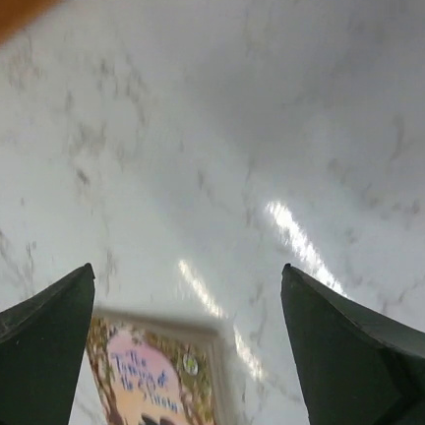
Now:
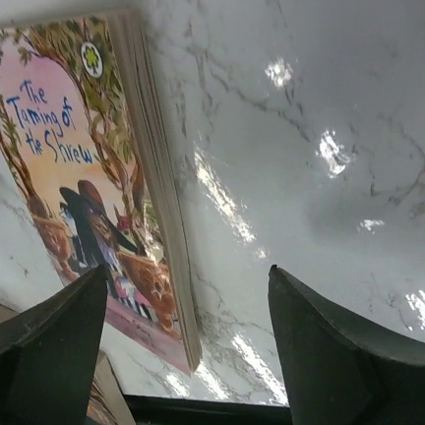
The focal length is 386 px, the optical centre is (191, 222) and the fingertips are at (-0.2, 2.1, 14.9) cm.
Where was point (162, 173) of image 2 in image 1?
out of view
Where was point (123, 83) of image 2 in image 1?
[211, 383]
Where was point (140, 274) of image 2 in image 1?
out of view
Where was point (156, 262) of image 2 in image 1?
out of view
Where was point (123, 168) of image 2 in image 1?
out of view
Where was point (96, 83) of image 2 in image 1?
[191, 377]
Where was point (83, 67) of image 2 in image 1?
[182, 365]
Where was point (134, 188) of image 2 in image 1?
out of view
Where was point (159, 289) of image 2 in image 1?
out of view
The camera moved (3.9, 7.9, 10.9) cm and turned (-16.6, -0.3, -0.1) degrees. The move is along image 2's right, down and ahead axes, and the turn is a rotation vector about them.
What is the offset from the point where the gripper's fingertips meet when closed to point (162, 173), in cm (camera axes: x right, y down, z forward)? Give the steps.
Match in image 1: out of view, so can't triangulate
Depth ~ 17.6 cm
Right of the camera = (x - centre x) * depth / focal length = (162 - 191) * 17.6 / 386 = -1.3 cm
Down from the camera = (y - centre y) * depth / focal length = (173 - 222) * 17.6 / 386 = -2.2 cm
From the fingertips = (right, down, depth) - fingertips = (-1.3, -2.2, 17.6) - (-0.2, 2.1, 14.9) = (-1.1, -4.3, 2.7) cm
Would the fingertips close on that exact spot? no
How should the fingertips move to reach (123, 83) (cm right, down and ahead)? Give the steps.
Match in image 1: (211, 383)
Lens distortion: small
Without the rotation = (211, 383) rotated by (16.6, 0.3, 0.1) degrees = (211, 263)
Disparity in y = 263 - 83 = 180 px
Pixels from centre = 263 - 222 = 41 px
Depth = (focal length * move down - pixels from centre * move ahead) / disparity = (386 * 7.9 - 41 * 10.9) / 180 = (3049.4 - 446.9) / 180 = 2602.5 / 180 = 14.5 cm
Right of the camera = (x - centre x) * depth / focal length = (123 - 191) * 14.5 / 386 = -2.6 cm
Down from the camera = (y - centre y) * depth / focal length = (83 - 222) * 14.5 / 386 = -5.2 cm
From the fingertips = (right, down, depth) - fingertips = (-2.6, -5.2, 14.5) - (-0.2, 2.1, 14.9) = (-2.4, -7.3, -0.4) cm
Would the fingertips close on that exact spot? no
